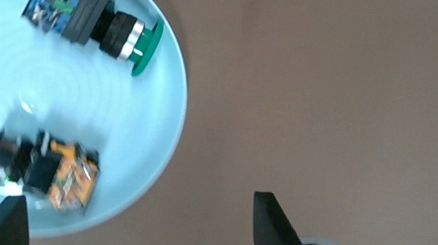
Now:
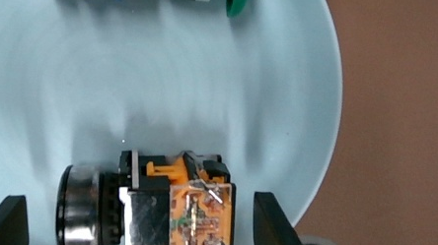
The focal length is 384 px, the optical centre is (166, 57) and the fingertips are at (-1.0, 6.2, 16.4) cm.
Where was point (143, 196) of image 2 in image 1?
[45, 159]
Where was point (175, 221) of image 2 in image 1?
[57, 179]
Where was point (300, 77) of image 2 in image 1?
[160, 121]
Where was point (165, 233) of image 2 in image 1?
[48, 184]
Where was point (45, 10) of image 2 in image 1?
[24, 28]
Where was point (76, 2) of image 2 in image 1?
[45, 31]
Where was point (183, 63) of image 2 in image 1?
[96, 90]
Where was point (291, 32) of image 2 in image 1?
[164, 95]
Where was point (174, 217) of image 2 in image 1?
[57, 177]
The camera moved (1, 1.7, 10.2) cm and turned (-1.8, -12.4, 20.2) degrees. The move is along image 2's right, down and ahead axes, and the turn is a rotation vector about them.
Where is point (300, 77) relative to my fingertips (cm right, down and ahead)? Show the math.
In image 1: (160, 121)
Lens distortion: small
With the camera's turn undone = (160, 121) rotated by (1.8, 12.4, -20.2) degrees = (263, 94)
Disparity in x = 263 - 300 = -37 px
Pixels from centre = 263 - 166 = 97 px
Depth = (focal length · move right - pixels from centre · move ahead) / disparity = (384 · 1 - 97 · 10.2) / (-37) = (384 - 989.4) / (-37) = -605.4 / (-37) = 16.4 cm
Right of the camera = (x - centre x) · depth / focal length = (300 - 166) · 16.4 / 384 = 5.7 cm
Down from the camera = (y - centre y) · depth / focal length = (77 - 57) · 16.4 / 384 = 0.9 cm
From the fingertips = (right, down, depth) - fingertips = (5.7, 0.9, 16.4) - (-1.0, 6.2, 16.4) = (6.7, -5.3, 0.0) cm
Between the fingers? no
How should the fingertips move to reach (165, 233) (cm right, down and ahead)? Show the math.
In image 1: (48, 184)
Lens distortion: small
With the camera's turn undone = (48, 184) rotated by (1.8, 12.4, -20.2) degrees = (180, 185)
Disparity in y = 185 - 233 = -48 px
Pixels from centre = 185 - 57 = 128 px
Depth = (focal length · move down - pixels from centre · move ahead) / disparity = (384 · 1.7 - 128 · 10.2) / (-48) = (652.8 - 1305.6) / (-48) = -652.8 / (-48) = 13.6 cm
Right of the camera = (x - centre x) · depth / focal length = (165 - 166) · 13.6 / 384 = 0.0 cm
Down from the camera = (y - centre y) · depth / focal length = (233 - 57) · 13.6 / 384 = 6.2 cm
From the fingertips = (right, down, depth) - fingertips = (0.0, 6.2, 13.6) - (-1.0, 6.2, 16.4) = (1.0, 0.0, -2.8) cm
Between the fingers? maybe
